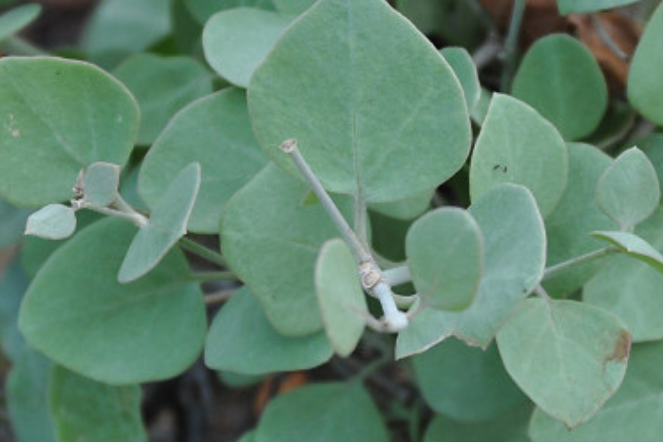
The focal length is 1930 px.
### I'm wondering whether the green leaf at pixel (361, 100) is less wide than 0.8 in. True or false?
false

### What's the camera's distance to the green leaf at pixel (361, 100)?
Its depth is about 12.5 in.

